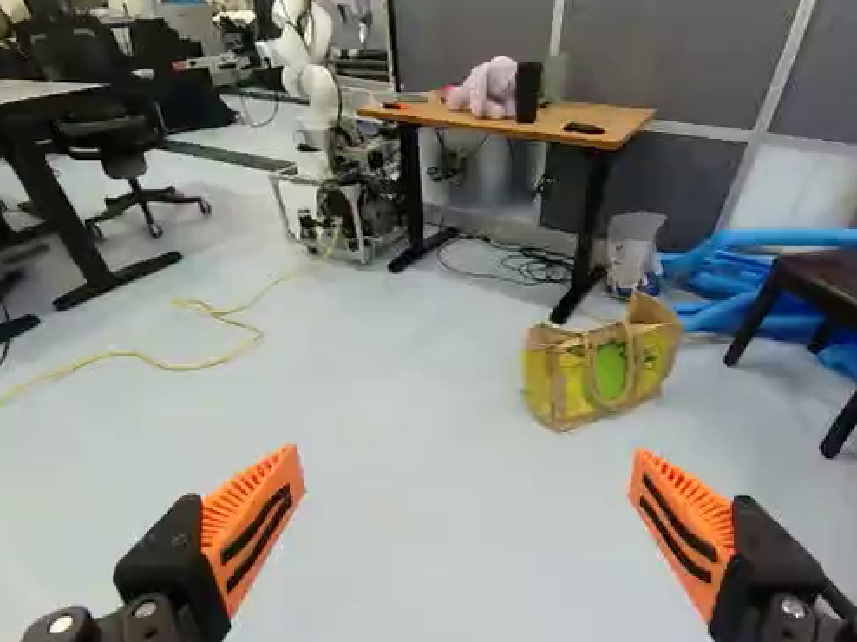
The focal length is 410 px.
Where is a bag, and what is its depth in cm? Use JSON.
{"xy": [585, 375], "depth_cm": 128.2}
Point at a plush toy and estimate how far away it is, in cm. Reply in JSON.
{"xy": [486, 92], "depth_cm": 144.6}
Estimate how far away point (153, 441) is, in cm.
128.8
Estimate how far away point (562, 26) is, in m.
1.634
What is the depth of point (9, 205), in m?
2.849
